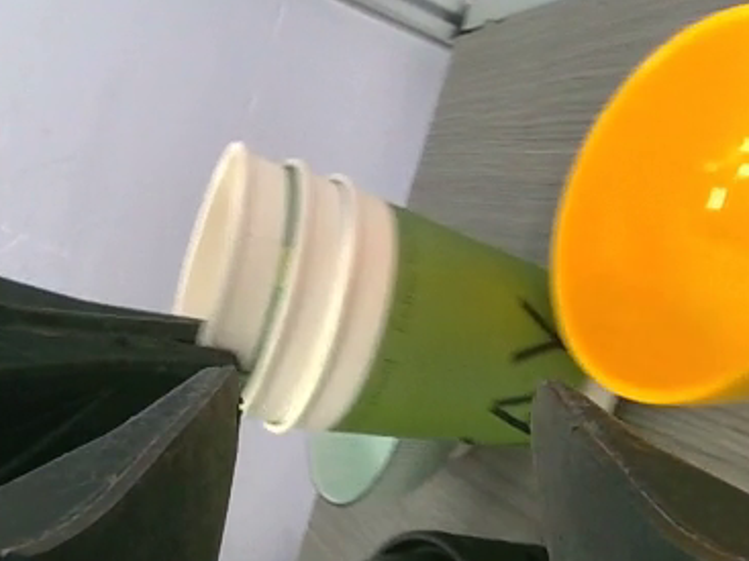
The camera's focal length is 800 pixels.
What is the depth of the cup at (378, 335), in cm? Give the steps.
Actual size ≈ 7.1 cm
Edges: (347, 430), (418, 217)
Size in the image = √((418 − 347)² + (430 − 217)²) = 225 px
Distance = focal length × actual size ÷ size in the image = 800 × 7.1 ÷ 225 = 25.2 cm
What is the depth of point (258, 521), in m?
0.605
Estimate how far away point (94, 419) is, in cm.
20.1
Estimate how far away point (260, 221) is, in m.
0.225
